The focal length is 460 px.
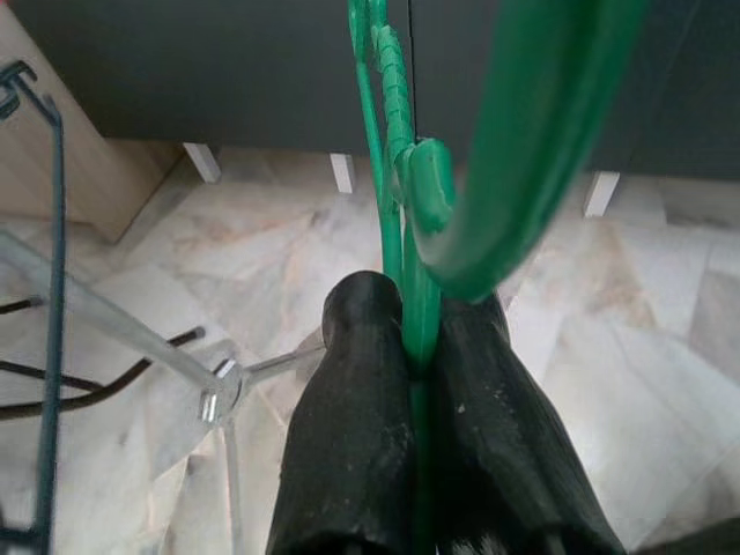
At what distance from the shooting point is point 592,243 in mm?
960

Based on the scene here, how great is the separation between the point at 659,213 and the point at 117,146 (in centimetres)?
122.3

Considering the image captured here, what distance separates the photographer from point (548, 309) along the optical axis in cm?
88.4

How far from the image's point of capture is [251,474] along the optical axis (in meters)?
0.764

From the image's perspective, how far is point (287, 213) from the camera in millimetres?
1095

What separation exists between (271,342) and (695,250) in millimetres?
868

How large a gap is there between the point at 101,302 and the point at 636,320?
86.2 centimetres

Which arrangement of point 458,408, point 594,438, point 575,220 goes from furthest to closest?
point 575,220 > point 594,438 > point 458,408

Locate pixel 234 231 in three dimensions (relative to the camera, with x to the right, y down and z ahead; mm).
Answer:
(-321, -120, 1090)

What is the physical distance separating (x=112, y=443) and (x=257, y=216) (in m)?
0.559

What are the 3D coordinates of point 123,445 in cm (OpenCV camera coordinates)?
(-44.2, 29.0, 82.3)

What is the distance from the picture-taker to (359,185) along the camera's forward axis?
43.86 inches

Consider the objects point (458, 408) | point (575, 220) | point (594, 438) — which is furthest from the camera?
point (575, 220)

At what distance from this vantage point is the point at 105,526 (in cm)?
75.1

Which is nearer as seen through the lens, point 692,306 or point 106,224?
point 692,306

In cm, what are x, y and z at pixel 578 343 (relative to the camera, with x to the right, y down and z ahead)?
(37.8, 11.1, 84.0)

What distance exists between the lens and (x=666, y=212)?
98.7cm

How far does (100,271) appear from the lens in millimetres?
1067

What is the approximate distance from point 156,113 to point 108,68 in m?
0.112

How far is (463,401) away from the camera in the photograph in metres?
0.065

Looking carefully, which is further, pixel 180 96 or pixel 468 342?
pixel 180 96

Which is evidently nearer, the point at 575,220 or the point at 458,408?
the point at 458,408

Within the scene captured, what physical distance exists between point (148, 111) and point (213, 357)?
522 millimetres
